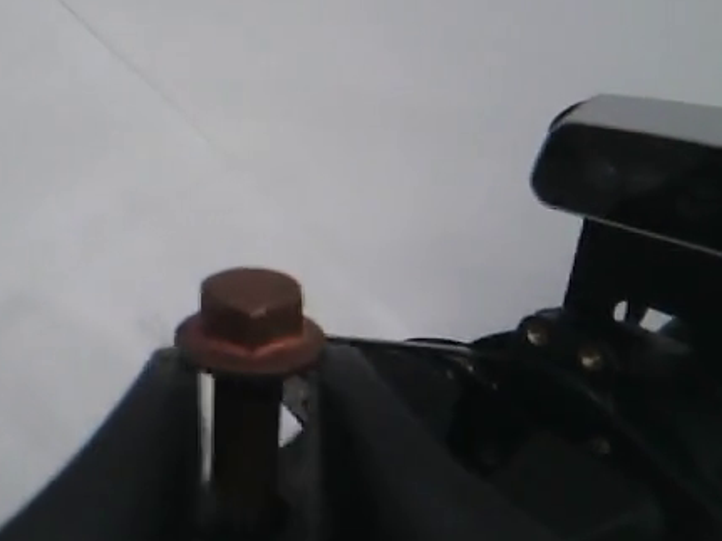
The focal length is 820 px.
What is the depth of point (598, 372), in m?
0.176
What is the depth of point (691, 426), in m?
0.169
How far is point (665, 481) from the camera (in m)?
0.161
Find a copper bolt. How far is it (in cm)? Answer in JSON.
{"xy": [248, 314], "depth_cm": 10.7}
